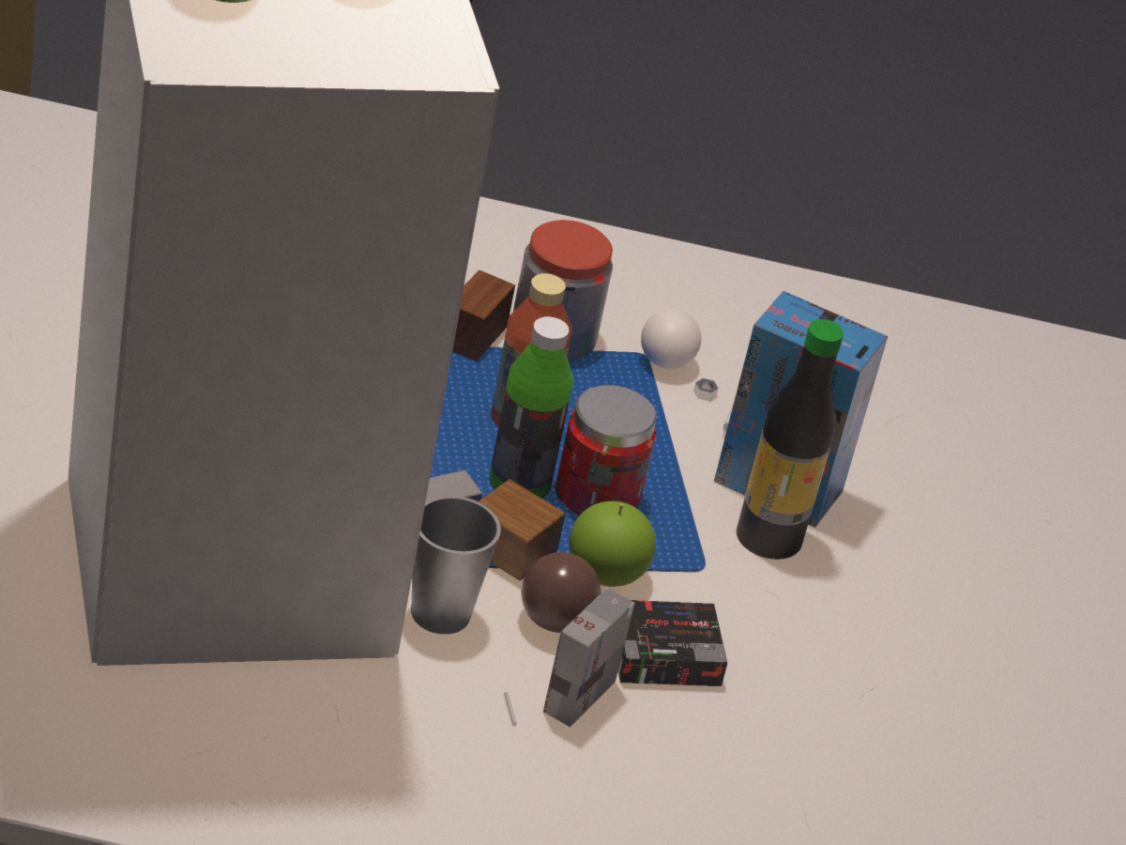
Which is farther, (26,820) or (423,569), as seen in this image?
(423,569)

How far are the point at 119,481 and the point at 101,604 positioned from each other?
13.0 cm

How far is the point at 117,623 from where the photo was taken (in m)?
2.340

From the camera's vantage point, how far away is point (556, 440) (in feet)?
8.460

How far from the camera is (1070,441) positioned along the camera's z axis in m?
2.812

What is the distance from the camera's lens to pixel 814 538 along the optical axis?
263.9 centimetres

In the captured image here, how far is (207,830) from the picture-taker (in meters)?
2.252

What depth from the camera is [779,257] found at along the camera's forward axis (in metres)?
4.410

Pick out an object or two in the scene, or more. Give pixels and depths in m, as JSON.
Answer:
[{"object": "block", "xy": [523, 528], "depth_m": 2.508}, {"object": "jar", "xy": [606, 449], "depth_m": 2.550}]

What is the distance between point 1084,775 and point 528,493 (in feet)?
1.712

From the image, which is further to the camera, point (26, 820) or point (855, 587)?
point (855, 587)

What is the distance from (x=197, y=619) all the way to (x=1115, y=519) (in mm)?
883

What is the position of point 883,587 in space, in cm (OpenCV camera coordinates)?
(28.0, 14.4, 260.2)

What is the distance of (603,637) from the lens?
236.9 cm

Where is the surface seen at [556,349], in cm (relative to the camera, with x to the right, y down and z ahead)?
(-0.5, -6.2, 252.1)

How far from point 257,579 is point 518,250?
666 mm

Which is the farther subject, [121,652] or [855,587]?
[855,587]

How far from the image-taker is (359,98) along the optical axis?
2.069 metres
